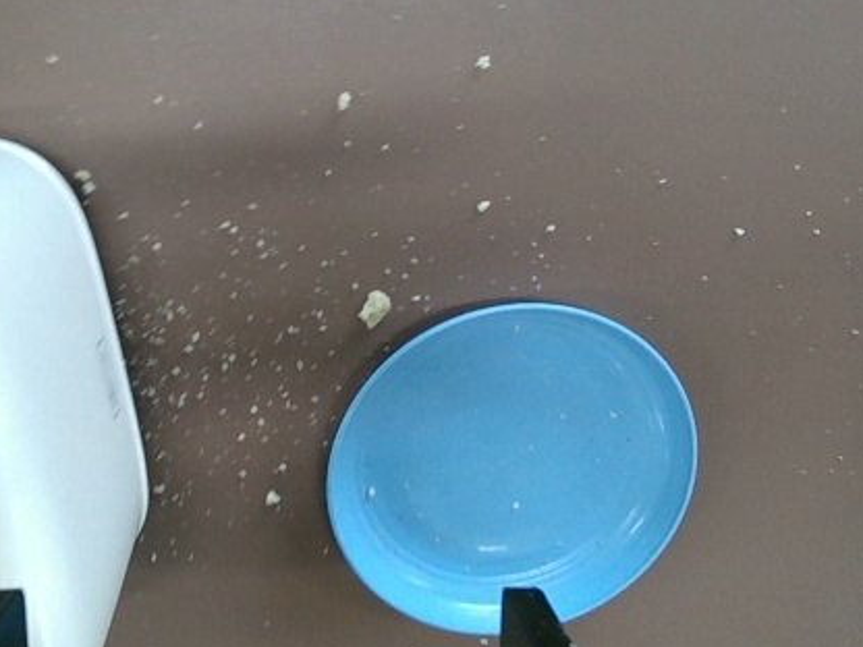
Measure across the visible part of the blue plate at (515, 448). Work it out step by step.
True span ≈ 19.8 cm
Edges: (327, 501), (696, 430)
Span in pixels = √((696 - 327)² + (501 - 430)²) = 376 px
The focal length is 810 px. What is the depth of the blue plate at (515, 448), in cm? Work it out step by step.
Depth = focal length × true span / span in pixels = 810 × 19.8 / 376 = 42.7 cm
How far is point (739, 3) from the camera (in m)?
0.38
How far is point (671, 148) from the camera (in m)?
0.40
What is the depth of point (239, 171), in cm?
38.8
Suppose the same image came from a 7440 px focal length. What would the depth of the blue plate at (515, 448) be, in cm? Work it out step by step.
Depth = focal length × true span / span in pixels = 7440 × 19.8 / 376 = 391.8 cm
